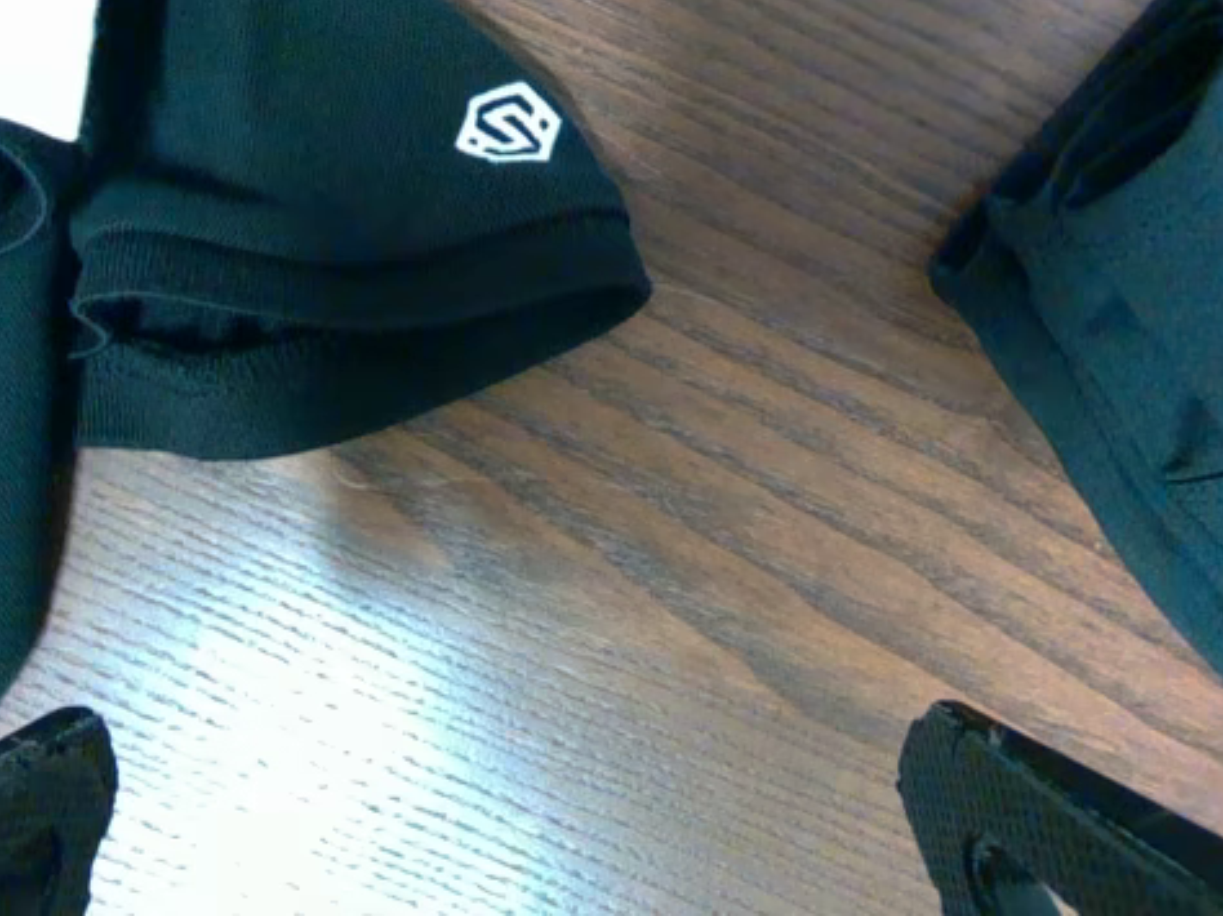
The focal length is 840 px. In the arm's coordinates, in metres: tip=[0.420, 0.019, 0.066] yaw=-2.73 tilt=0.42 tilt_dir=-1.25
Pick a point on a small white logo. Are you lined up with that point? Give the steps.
Small white logo: pixel (509, 125)
Where the gripper would land: (491, 606)
Error right in the picture ≈ 0.002 m
Error up in the picture ≈ 0.092 m
Picture right, in the arm's axes = (cos(yaw), sin(yaw)) = (cos(-2.73), sin(-2.73)) = (-0.916, -0.400)
Picture up, in the arm's axes = (-sin(yaw), cos(yaw)) = (0.400, -0.916)
Move = error right * picture right + error up * picture up = 0.002 * (-0.916, -0.400) + 0.092 * (0.400, -0.916) = (0.035, -0.085) m
Goal = tip + move = (0.420, 0.019) + (0.035, -0.085) = (0.455, -0.066) m
Length of the move = sqrt(0.035^2 + (-0.085)^2) = 0.092 m
Lined up (within 0.02 m)? 0.092 >= 0.02, so no
